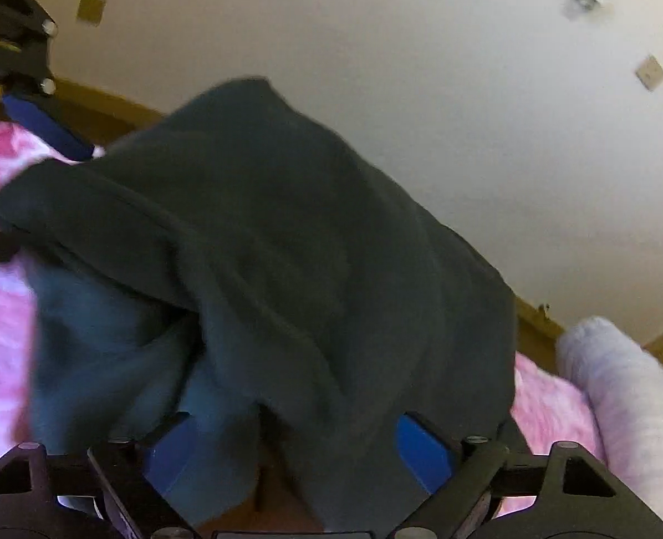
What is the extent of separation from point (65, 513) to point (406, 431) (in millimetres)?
95

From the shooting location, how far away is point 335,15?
0.930 meters

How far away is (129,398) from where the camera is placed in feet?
0.408

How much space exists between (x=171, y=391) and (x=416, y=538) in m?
0.106

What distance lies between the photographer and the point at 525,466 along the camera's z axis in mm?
76

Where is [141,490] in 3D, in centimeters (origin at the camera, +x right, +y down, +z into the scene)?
(-3.5, 4.0, 6.2)

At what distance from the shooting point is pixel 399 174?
1233 mm

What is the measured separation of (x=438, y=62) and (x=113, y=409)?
1.112 meters

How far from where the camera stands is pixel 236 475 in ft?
0.437

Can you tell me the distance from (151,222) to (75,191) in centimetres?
3.3

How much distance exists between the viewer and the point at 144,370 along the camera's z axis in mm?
129

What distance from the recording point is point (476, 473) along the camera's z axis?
0.244 feet

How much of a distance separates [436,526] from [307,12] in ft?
3.721

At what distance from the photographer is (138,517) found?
0.176ft

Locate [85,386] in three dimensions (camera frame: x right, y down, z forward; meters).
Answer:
(-0.085, 0.039, 0.120)

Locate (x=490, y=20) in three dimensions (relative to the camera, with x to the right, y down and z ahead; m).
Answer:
(0.417, -0.655, 0.869)

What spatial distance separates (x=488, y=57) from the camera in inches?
37.04

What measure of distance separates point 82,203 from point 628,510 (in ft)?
0.579
